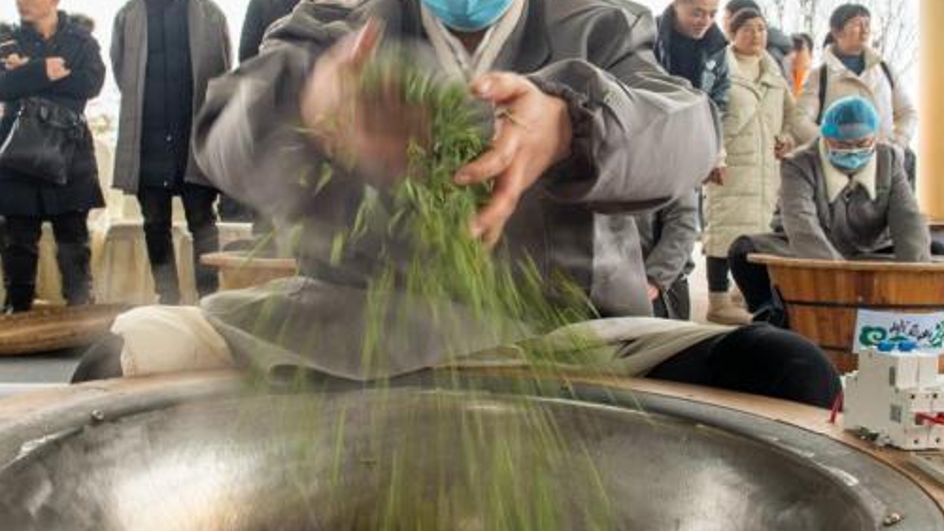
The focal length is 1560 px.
Operator: What's the distance from my viewpoint to the black trousers @ <758, 365>?
A: 161 centimetres
B: 106 centimetres
Robot: A
Operator: From where this photo was taken, how far away is the electric control box @ <897, 399>?
A: 139 centimetres
B: 97 centimetres
C: 68 centimetres
Robot: A
Operator: I'm wondering how far the point at <482, 452> is from the black trousers @ <758, 365>.
A: 7 centimetres
B: 15 centimetres
C: 31 centimetres
Robot: C
